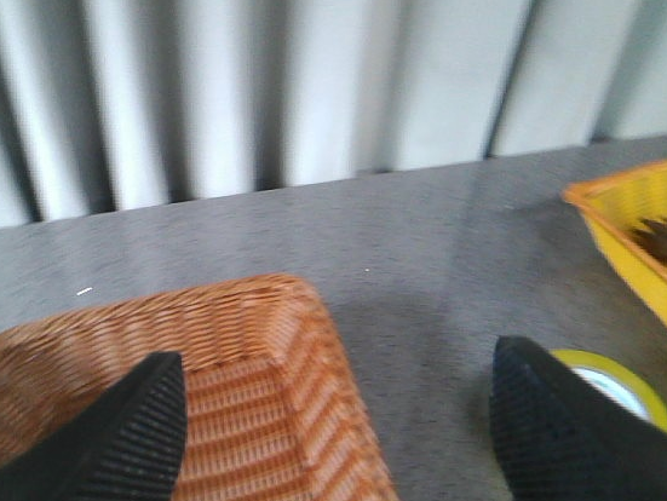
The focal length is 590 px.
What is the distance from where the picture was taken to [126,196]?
0.633m

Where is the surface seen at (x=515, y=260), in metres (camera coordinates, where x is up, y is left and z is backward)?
(-0.011, -0.189, -0.613)

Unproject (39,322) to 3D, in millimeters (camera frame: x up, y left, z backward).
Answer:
(-51, 209, -436)

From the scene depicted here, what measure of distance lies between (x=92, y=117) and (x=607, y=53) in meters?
0.558

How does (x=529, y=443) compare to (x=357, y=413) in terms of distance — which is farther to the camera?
(x=357, y=413)

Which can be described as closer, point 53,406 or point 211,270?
point 53,406

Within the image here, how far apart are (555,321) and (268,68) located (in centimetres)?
37.5

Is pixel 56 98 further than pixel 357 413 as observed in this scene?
Yes

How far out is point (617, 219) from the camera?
615 mm

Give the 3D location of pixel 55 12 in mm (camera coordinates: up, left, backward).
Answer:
(202, 236, -510)

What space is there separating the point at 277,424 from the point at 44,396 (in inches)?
6.68

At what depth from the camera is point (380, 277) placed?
0.588 m

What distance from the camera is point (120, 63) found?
530mm

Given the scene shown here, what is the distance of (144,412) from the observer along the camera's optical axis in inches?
3.65

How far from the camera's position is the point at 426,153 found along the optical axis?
2.355ft

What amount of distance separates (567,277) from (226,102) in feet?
1.250

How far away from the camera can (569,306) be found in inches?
22.26

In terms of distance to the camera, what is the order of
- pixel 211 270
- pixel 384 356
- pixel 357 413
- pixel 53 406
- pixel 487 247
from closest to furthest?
1. pixel 357 413
2. pixel 53 406
3. pixel 384 356
4. pixel 211 270
5. pixel 487 247

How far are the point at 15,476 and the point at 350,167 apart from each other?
2.029ft

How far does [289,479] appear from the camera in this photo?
0.417 metres

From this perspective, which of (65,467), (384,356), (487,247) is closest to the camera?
(65,467)

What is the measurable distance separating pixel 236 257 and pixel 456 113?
0.303 meters

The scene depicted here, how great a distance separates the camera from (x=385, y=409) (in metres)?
0.474
